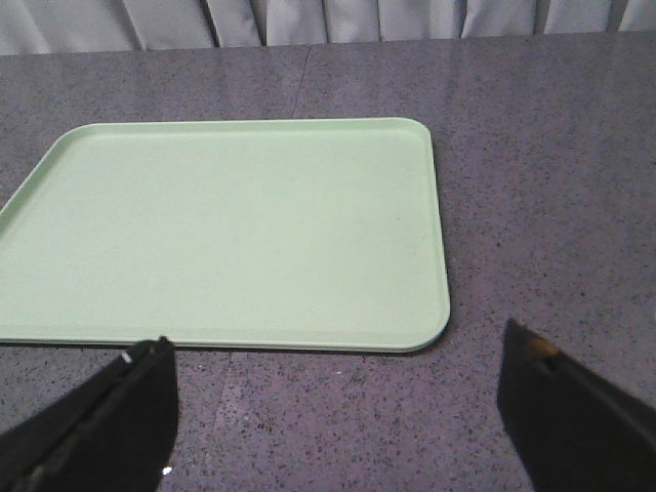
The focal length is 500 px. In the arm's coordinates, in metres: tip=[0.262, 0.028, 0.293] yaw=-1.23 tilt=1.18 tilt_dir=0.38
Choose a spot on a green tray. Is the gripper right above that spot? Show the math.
Green tray: pixel (270, 235)
Going straight down, the gripper lands: below the picture
Offset right in the picture ~ -0.067 m
Offset up in the picture ~ 0.238 m
Picture right, in the arm's axes = (cos(yaw), sin(yaw)) = (cos(-1.23), sin(-1.23)) = (0.334, -0.942)
Picture up, in the arm's axes = (-sin(yaw), cos(yaw)) = (0.942, 0.334)
Move = offset right * picture right + offset up * picture up = -0.067 * (0.334, -0.942) + 0.238 * (0.942, 0.334) = (0.202, 0.143) m
New position = tip + move = (0.262, 0.028) + (0.202, 0.143) = (0.464, 0.171) m
Length of the move = sqrt(0.202**2 + 0.143**2) = 0.247 m
Lined up (within 0.02 m)? 0.247 >= 0.02, so no
